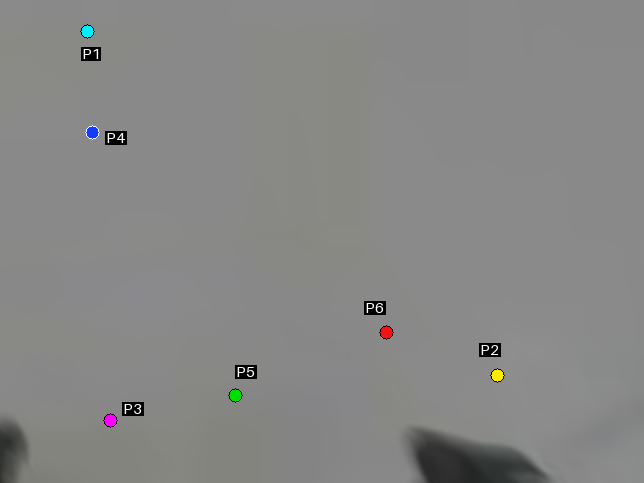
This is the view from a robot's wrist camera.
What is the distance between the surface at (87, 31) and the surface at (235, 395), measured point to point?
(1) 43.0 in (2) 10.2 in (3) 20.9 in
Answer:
(2)
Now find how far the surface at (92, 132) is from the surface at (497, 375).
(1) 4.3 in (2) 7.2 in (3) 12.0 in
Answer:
(3)
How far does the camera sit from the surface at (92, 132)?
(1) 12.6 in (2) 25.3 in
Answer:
(2)
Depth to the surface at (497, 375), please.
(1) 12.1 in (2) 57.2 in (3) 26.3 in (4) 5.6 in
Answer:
(3)
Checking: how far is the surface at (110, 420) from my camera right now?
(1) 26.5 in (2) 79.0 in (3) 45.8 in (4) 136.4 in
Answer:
(1)
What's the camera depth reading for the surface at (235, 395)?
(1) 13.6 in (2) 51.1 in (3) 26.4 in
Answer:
(3)
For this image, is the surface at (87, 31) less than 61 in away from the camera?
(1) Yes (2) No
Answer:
(1)
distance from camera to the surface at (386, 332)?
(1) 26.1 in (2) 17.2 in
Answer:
(1)
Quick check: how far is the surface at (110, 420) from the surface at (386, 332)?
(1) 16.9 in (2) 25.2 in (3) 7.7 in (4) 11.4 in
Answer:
(3)
